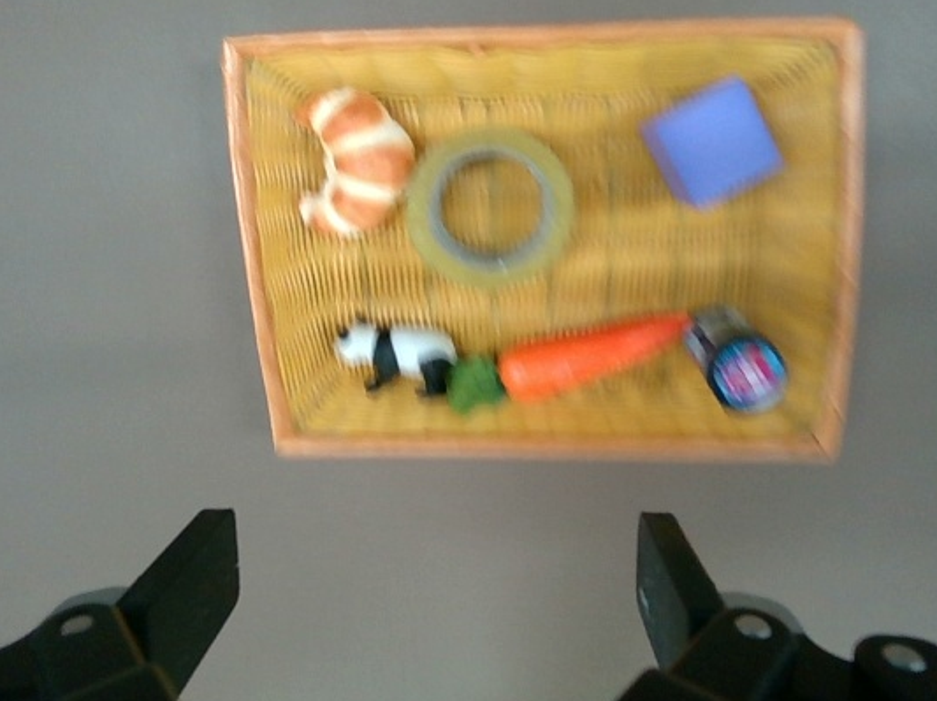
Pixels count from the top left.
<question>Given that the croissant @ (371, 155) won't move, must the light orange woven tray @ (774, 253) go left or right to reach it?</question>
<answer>left</answer>
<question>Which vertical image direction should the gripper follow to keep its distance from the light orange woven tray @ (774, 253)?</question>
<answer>down</answer>
